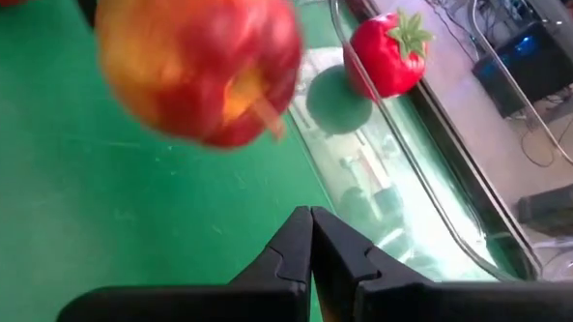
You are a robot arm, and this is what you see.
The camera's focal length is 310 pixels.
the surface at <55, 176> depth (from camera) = 157 mm
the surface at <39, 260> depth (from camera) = 140 mm
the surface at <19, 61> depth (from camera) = 173 mm
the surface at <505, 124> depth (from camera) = 2306 mm
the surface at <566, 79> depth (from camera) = 2073 mm
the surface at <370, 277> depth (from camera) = 60 mm
